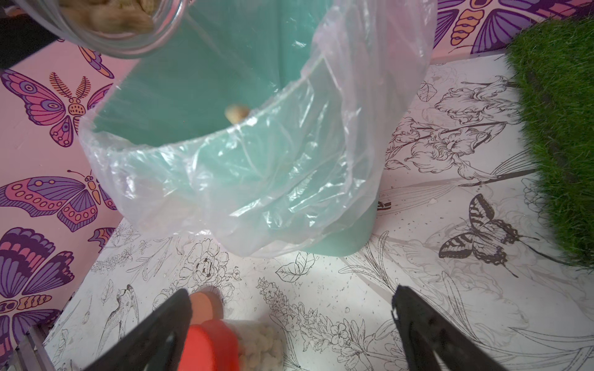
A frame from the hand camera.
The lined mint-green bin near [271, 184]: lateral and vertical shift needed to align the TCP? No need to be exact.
Left 1 cm / up 4 cm
